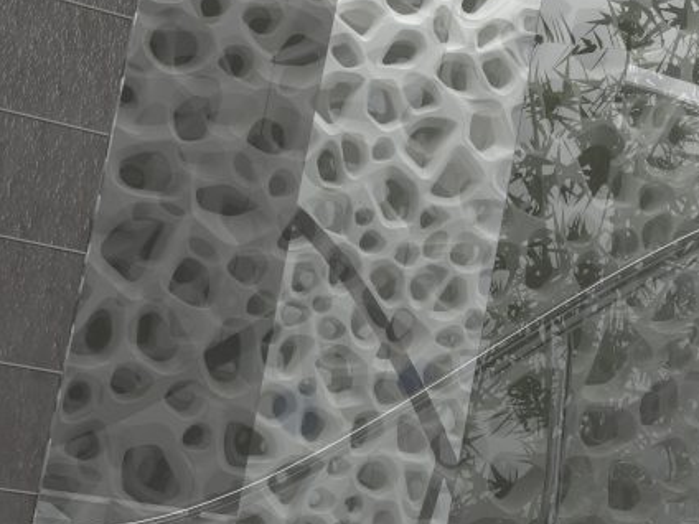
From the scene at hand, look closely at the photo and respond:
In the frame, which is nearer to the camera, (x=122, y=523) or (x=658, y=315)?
(x=122, y=523)

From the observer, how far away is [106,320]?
164cm

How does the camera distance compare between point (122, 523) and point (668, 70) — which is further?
point (668, 70)

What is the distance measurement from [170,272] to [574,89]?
1.87 ft

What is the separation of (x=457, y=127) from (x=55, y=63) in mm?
486

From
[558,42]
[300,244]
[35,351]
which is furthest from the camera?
[558,42]

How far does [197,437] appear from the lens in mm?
1671

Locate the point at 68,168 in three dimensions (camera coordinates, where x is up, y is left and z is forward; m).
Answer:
(0.10, 0.31, 1.62)

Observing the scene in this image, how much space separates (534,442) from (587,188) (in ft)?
1.08

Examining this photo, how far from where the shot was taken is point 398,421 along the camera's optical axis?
1760 millimetres

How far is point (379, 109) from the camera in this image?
5.76 ft

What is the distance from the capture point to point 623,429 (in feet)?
6.14

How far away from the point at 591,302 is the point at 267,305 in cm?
43

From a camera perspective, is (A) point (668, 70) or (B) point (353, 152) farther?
(A) point (668, 70)

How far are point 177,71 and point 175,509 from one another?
49 centimetres

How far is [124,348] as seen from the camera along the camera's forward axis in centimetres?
164

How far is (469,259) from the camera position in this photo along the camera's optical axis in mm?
1796

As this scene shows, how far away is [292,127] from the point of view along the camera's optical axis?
1.72 metres

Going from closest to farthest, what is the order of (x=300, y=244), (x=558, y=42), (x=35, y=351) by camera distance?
1. (x=35, y=351)
2. (x=300, y=244)
3. (x=558, y=42)

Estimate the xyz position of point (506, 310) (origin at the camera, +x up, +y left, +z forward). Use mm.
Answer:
(-61, -196, 1813)

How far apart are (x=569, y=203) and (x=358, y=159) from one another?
29cm

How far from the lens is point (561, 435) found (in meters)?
1.84

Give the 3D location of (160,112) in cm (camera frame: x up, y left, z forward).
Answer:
(17, 21, 166)
